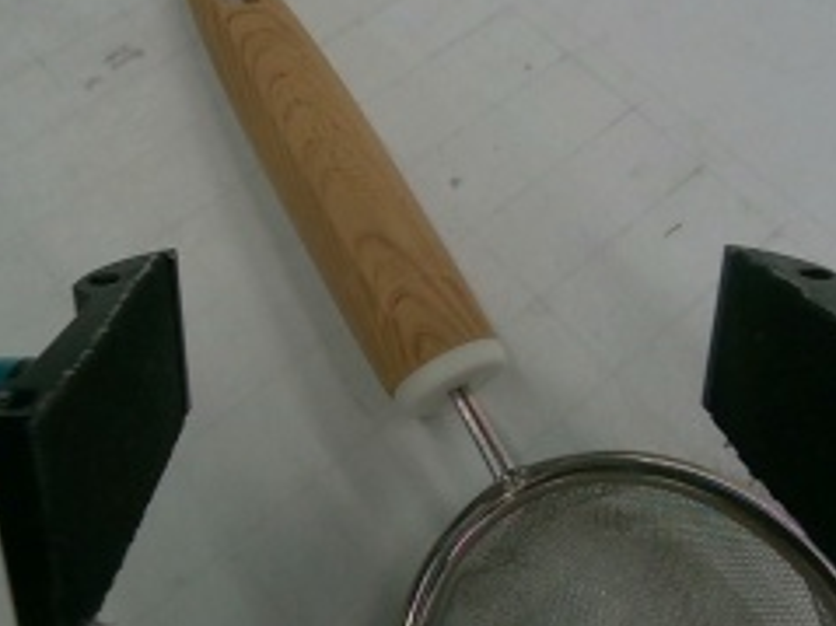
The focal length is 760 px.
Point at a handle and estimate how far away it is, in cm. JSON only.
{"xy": [407, 302], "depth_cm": 12.5}
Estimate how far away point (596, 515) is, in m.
0.13
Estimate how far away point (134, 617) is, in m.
0.12
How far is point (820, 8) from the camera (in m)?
0.18
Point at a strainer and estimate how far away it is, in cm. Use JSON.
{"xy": [617, 571], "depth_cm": 12.5}
